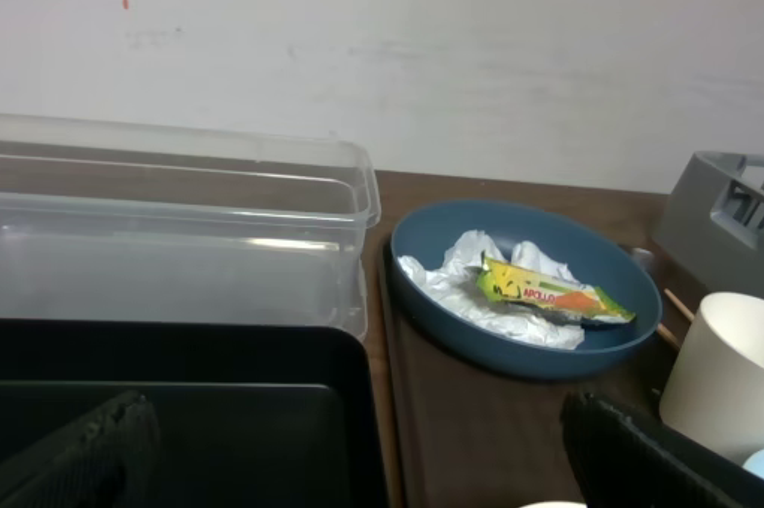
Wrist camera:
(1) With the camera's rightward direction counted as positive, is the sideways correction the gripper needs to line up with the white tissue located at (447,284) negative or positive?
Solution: positive
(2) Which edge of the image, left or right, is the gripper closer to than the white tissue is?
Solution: left
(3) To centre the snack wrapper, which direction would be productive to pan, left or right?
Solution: right
